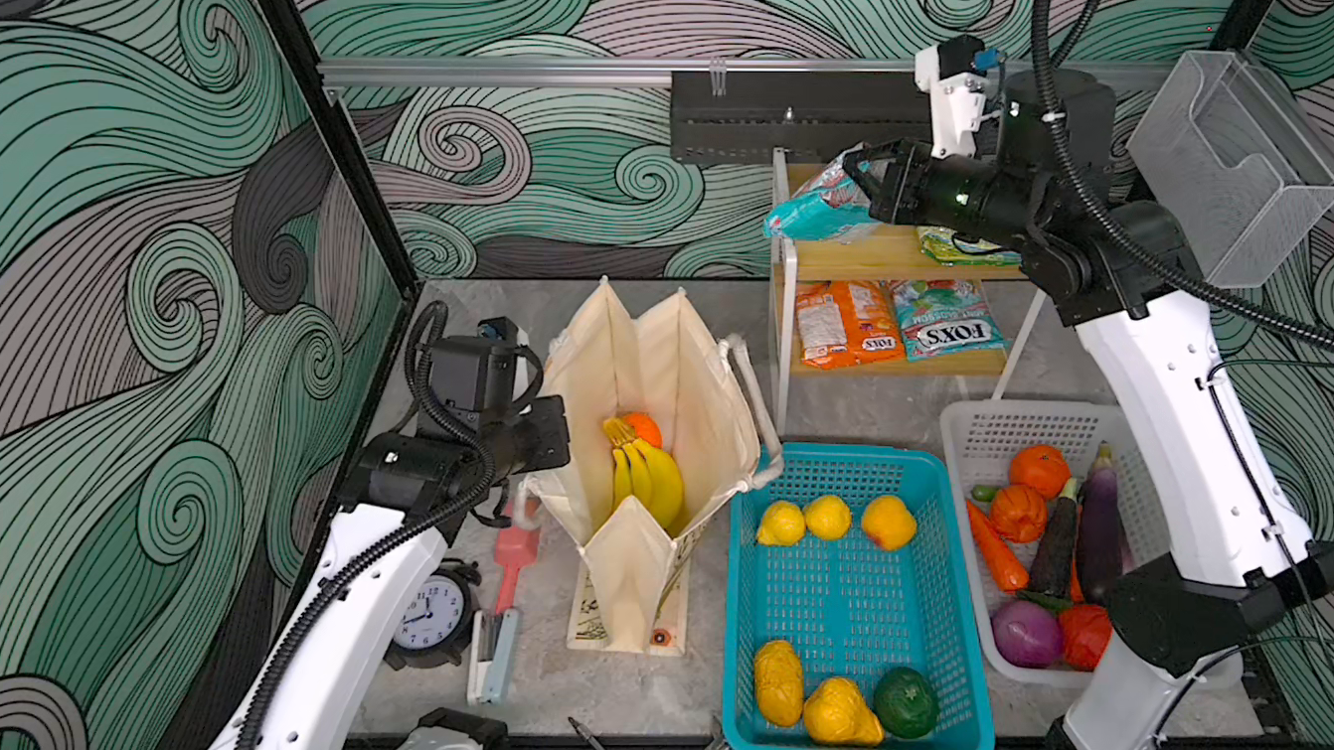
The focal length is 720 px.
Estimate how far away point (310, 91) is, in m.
0.974
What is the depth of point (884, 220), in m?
0.571
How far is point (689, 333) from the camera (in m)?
0.820
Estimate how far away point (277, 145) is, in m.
0.920
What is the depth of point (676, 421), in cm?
104.0
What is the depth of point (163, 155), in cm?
73.5
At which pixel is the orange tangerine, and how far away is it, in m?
(642, 425), 0.982 m
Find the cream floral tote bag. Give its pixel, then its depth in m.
(667, 416), 1.043 m
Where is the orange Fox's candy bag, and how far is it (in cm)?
(839, 324), 93.3 cm
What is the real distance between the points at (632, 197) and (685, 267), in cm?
16.4
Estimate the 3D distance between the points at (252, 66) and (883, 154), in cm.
77.1
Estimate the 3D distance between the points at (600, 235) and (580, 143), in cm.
20.6
